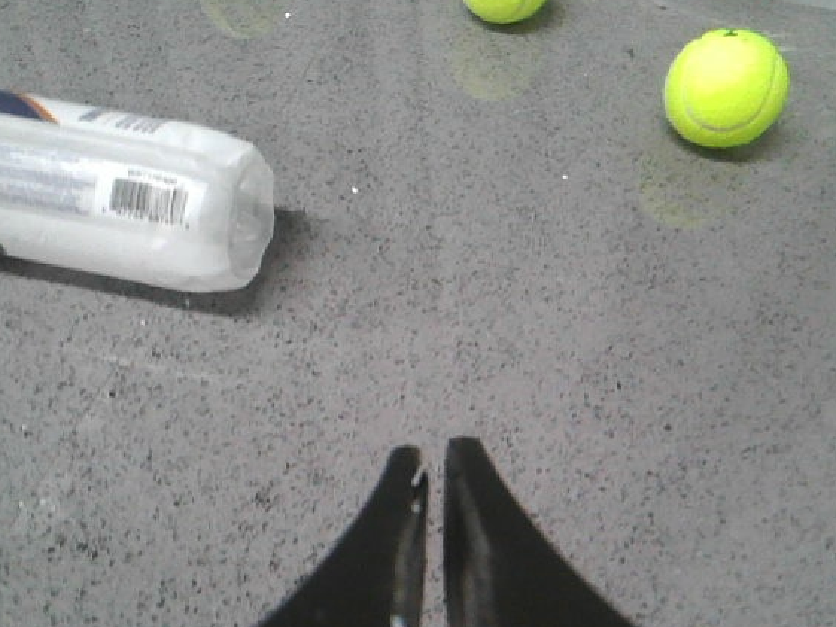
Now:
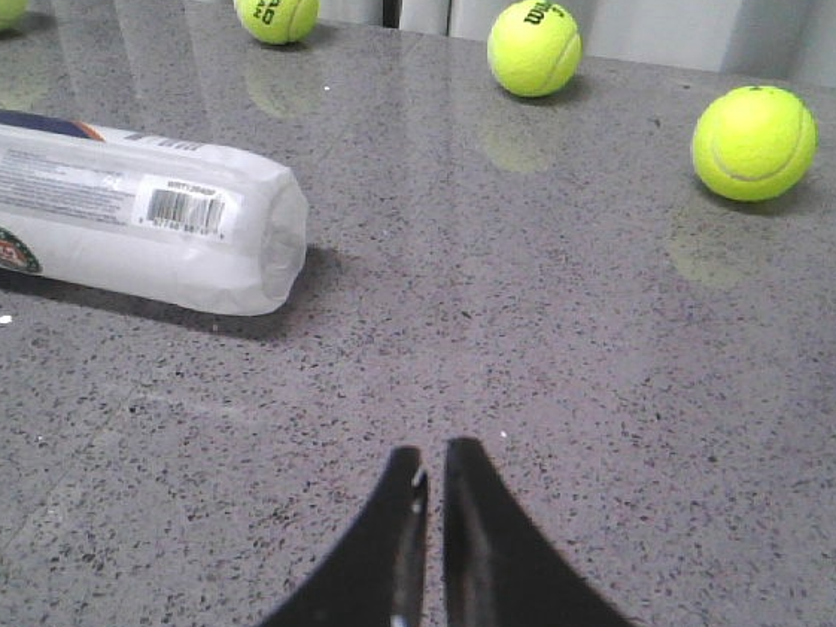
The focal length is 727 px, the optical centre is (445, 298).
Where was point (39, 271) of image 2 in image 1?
[4, 253]
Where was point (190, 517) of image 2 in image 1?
[176, 503]
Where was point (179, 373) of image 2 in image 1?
[155, 353]
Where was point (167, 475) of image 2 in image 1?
[151, 461]
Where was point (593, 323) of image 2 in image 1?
[560, 288]
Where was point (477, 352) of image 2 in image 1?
[448, 322]
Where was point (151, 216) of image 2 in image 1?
[114, 206]
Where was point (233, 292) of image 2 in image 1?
[202, 277]
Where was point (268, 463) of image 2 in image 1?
[249, 446]
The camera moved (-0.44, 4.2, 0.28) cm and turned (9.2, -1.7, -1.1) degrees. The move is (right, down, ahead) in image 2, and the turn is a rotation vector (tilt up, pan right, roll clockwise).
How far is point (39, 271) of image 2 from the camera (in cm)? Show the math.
Same point in image 1: (4, 253)
Lens distortion: small
Without the rotation = (4, 253) rotated by (-9.2, 1.7, 1.1) degrees = (32, 362)
Disparity in y = 362 − 271 = 91 px
Pixels from centre = 362 − 298 = 64 px
Depth = (focal length × move down − pixels from centre × move ahead) / disparity = (727 × 4.2 − 64 × 0.28) / 91 = (3053.4 − 17.92) / 91 = 3035.48 / 91 = 33.4 cm
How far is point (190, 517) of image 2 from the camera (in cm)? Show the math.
Same point in image 1: (176, 503)
Lens distortion: small
Without the rotation = (176, 503) rotated by (-9.2, 1.7, 1.1) degrees = (180, 628)
Disparity in y = 628 − 517 = 111 px
Pixels from centre = 628 − 298 = 330 px
Depth = (focal length × move down − pixels from centre × move ahead) / disparity = (727 × 4.2 − 330 × 0.28) / 111 = (3053.4 − 92.4) / 111 = 2961 / 111 = 26.7 cm
